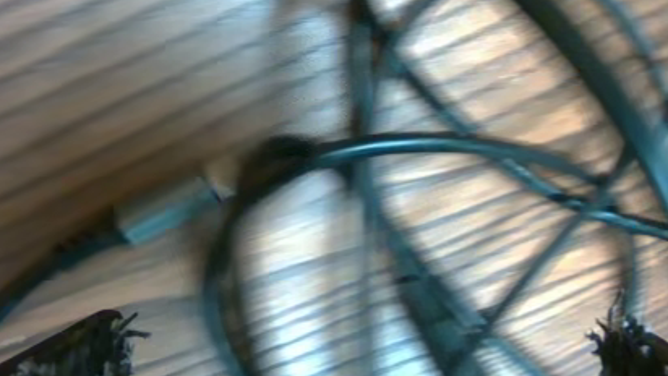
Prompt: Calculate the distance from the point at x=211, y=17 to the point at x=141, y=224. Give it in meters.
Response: approx 0.051 meters

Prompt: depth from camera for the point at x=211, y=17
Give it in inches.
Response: I'd say 4.8 inches.

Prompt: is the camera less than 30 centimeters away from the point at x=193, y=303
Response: Yes

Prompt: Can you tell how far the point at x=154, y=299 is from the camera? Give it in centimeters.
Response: Approximately 13.0 centimeters.

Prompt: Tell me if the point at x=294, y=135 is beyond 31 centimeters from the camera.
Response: No

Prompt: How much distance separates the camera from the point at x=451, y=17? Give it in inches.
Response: 5.2 inches, roughly.

